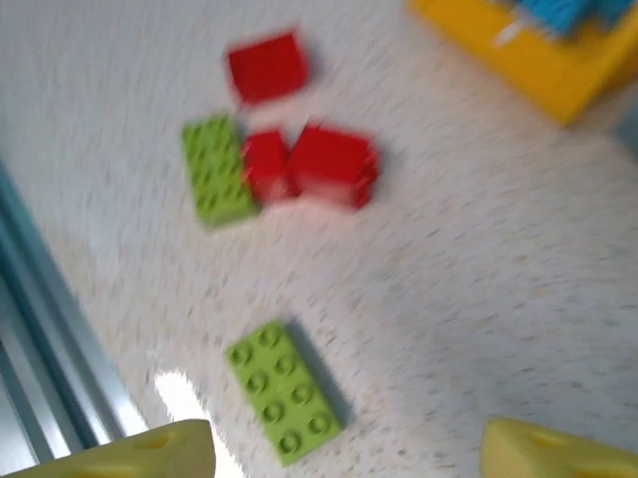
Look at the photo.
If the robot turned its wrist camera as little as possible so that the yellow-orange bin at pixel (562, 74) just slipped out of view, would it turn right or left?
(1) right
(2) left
2
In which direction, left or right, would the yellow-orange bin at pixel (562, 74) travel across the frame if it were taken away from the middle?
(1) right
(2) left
1
